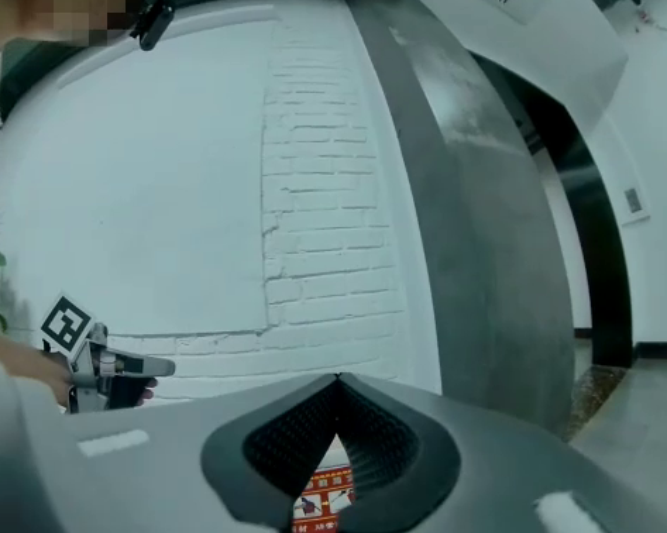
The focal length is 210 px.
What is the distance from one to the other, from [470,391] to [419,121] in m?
0.714

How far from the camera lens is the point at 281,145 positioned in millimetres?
627

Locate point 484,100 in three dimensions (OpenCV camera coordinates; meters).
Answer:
(0.474, -0.528, 0.488)

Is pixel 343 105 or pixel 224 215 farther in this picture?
pixel 343 105

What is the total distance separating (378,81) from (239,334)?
1.049 meters

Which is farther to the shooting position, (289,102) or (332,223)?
(289,102)

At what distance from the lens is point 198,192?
567 millimetres

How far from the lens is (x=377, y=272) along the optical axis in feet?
1.938

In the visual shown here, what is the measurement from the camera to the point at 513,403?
0.330 m

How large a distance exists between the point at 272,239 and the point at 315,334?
0.932 ft

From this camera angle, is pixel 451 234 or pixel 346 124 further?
pixel 346 124

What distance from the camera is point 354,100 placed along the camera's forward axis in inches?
27.32

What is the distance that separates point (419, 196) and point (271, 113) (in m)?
0.580

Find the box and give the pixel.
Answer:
(322, 512)

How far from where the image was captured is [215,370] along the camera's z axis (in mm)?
497

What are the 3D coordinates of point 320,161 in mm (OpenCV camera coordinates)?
(-41, -331, 633)

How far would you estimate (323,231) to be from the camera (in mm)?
594

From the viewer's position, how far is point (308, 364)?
0.528 meters
